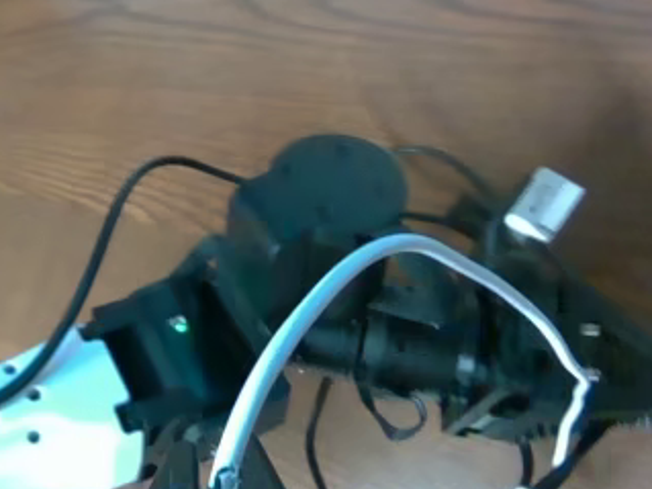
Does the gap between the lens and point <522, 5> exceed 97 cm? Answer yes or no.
no
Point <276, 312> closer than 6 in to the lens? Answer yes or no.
no
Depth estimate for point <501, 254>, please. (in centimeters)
about 34.5 cm
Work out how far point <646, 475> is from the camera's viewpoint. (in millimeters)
about 413 mm
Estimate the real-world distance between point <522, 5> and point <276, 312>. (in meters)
about 0.372 m
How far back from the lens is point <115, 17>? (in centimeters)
about 75.5 cm
